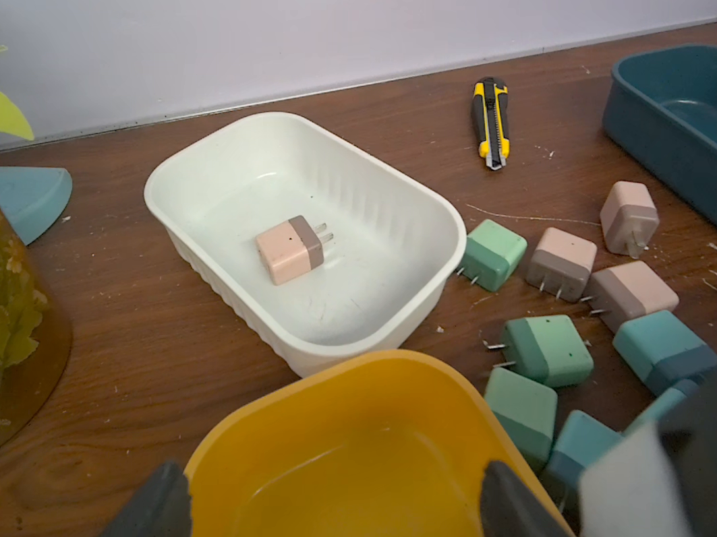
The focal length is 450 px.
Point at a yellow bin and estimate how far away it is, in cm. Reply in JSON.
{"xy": [337, 476], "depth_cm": 27.1}
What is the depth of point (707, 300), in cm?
34.6
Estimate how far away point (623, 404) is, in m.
0.296
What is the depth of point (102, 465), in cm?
28.4
